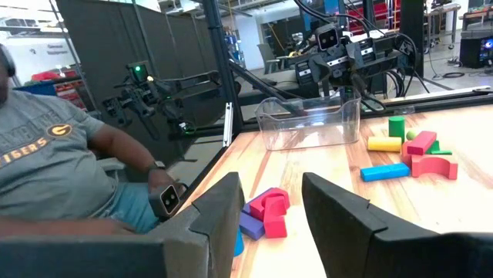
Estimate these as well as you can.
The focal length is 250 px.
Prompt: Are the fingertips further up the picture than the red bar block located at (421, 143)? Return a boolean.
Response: False.

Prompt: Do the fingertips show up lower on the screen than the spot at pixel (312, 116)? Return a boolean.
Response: True.

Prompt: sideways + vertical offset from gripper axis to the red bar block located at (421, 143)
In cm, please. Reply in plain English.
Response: It's 28.8 cm right and 10.1 cm down in the gripper's frame.

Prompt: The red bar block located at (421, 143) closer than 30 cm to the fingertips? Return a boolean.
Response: False

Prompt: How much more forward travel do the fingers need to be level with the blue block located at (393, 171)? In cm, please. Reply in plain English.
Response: Close to 29.1 cm.

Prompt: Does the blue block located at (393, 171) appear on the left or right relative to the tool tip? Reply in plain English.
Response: right

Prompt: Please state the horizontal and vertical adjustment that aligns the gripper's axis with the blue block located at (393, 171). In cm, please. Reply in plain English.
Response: The alignment correction needed for the blue block located at (393, 171) in gripper coordinates is 23.5 cm right and 14.4 cm down.

